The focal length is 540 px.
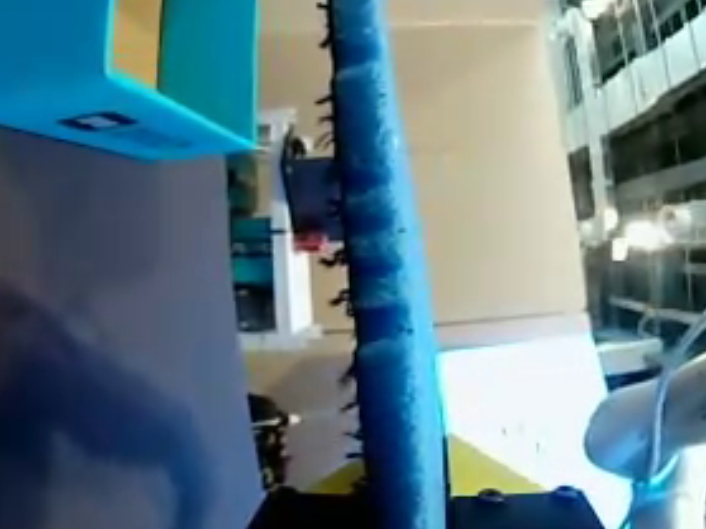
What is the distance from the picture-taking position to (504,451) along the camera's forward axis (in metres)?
1.785

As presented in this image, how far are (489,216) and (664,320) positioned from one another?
557.9cm

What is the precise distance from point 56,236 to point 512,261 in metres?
2.105

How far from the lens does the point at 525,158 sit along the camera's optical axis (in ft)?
7.768

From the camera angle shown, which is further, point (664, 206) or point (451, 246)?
point (664, 206)

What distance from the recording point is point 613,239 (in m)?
7.222

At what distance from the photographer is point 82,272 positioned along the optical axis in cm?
47.9

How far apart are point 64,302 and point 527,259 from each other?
2124mm

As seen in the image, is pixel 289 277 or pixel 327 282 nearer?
pixel 289 277

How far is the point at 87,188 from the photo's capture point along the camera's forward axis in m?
0.490

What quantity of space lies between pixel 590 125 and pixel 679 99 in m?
1.622

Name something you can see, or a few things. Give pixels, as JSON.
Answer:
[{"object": "insole", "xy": [385, 348]}]

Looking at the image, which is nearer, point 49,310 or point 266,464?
point 49,310

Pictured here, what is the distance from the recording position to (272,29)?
2544 mm

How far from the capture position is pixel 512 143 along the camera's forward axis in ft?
7.826

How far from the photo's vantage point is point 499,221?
2.335m

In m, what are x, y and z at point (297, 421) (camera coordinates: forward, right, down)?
(2.092, -0.235, 0.630)

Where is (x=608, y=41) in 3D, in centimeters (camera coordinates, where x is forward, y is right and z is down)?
(660.6, 361.9, -322.3)
